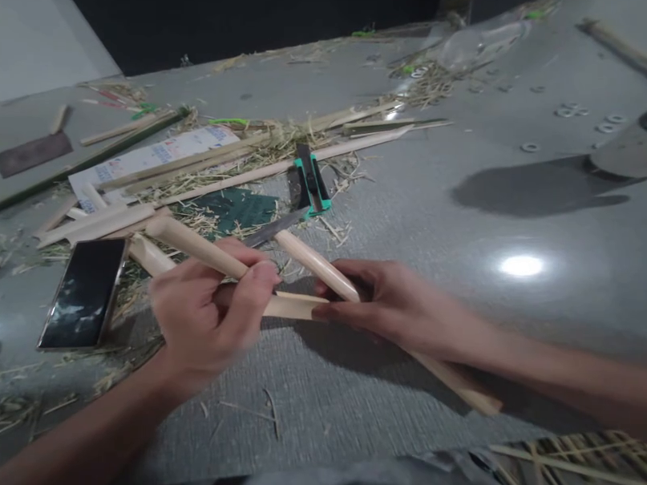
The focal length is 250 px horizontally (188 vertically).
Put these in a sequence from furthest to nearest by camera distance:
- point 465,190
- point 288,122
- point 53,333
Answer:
1. point 288,122
2. point 465,190
3. point 53,333

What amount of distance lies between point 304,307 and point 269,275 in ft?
0.328

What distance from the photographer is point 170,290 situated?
0.126m

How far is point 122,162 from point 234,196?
0.720 ft

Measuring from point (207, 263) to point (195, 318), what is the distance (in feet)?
0.158

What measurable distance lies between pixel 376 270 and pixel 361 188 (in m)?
0.184

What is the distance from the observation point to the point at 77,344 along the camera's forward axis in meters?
0.227

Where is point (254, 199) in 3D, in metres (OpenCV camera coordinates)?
(-0.096, -0.078, 0.337)

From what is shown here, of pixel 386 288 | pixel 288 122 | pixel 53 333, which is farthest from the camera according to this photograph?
pixel 288 122

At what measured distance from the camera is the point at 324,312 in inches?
9.09

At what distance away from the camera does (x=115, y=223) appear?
0.986 ft

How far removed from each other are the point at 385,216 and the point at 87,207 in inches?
16.64

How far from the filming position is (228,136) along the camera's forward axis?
39.6 cm

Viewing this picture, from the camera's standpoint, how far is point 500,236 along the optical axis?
12.58 inches

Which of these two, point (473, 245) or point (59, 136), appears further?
point (59, 136)

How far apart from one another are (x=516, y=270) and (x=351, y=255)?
0.163 meters

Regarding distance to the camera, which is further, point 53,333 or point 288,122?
point 288,122

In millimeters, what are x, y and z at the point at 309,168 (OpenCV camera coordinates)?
(-20, -135, 344)

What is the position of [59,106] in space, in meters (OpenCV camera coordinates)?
(-0.569, -0.391, 0.450)

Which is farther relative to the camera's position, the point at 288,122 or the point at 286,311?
the point at 288,122

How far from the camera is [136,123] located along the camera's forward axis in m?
0.423

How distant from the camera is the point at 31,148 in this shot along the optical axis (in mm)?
392

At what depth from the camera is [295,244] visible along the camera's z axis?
0.761 feet
